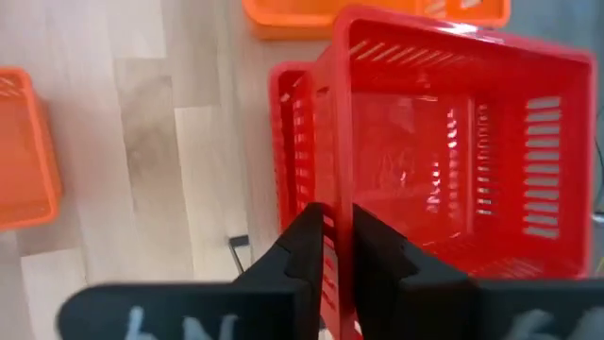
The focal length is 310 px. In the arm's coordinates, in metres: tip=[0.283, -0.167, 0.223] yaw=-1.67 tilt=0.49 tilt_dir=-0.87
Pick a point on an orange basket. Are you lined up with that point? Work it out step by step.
Orange basket: pixel (30, 182)
Going straight down, the gripper lands at: (268, 198)
Offset right in the picture ~ -0.177 m
Offset up in the picture ~ 0.005 m
Picture right, in the arm's axes = (cos(yaw), sin(yaw)) = (cos(-1.67), sin(-1.67)) = (-0.099, -0.995)
Picture up, in the arm's axes = (-sin(yaw), cos(yaw)) = (0.995, -0.099)
Move = offset right * picture right + offset up * picture up = -0.177 * (-0.099, -0.995) + 0.005 * (0.995, -0.099) = (0.022, 0.176) m
New position = tip + move = (0.283, -0.167) + (0.022, 0.176) = (0.305, 0.009) m
Distance to move = sqrt(0.022**2 + 0.176**2) = 0.177 m
Lined up (within 0.02 m)? 0.177 >= 0.02, so no
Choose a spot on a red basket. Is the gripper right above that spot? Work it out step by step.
Red basket: pixel (441, 109)
Going straight down, the gripper lands at: (268, 198)
Offset right in the picture ~ 0.107 m
Offset up in the picture ~ 0.057 m
Picture right, in the arm's axes = (cos(yaw), sin(yaw)) = (cos(-1.67), sin(-1.67)) = (-0.099, -0.995)
Picture up, in the arm's axes = (-sin(yaw), cos(yaw)) = (0.995, -0.099)
Move = offset right * picture right + offset up * picture up = 0.107 * (-0.099, -0.995) + 0.057 * (0.995, -0.099) = (0.046, -0.112) m
New position = tip + move = (0.283, -0.167) + (0.046, -0.112) = (0.329, -0.279) m
Distance to move = sqrt(0.046**2 + (-0.112)**2) = 0.121 m
Lined up (within 0.02 m)? 0.121 >= 0.02, so no
